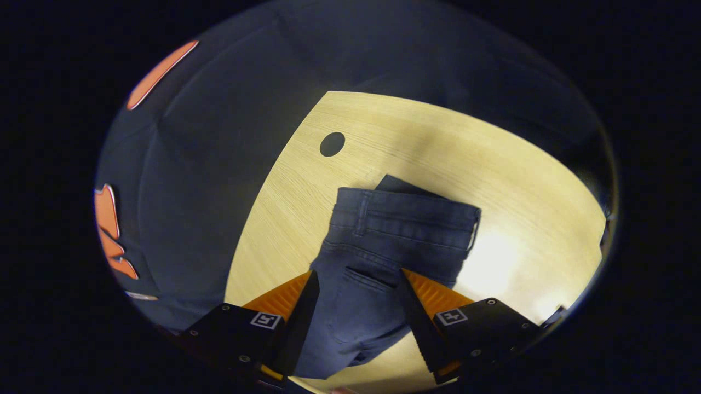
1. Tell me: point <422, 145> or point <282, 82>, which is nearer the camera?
point <422, 145>
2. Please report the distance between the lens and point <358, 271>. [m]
0.208 metres
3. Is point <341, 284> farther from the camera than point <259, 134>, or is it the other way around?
point <259, 134>
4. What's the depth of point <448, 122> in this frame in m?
0.209 metres
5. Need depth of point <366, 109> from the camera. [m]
0.295 metres
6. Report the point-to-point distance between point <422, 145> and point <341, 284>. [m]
0.247 metres
